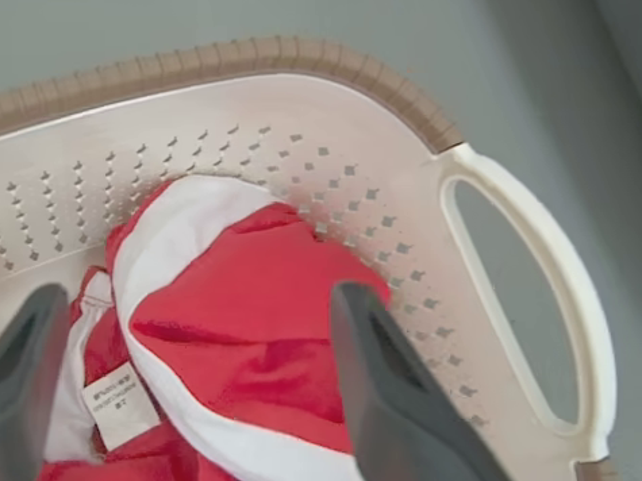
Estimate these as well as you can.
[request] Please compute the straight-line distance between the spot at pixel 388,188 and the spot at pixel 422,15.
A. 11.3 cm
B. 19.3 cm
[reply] B
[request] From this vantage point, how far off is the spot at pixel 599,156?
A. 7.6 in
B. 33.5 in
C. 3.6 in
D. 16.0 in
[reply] D
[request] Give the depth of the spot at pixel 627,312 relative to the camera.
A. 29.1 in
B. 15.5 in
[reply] B
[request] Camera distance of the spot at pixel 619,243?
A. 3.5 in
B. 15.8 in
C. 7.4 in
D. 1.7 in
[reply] B
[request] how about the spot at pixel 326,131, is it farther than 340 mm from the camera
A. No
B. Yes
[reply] A
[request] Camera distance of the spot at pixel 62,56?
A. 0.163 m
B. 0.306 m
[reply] B
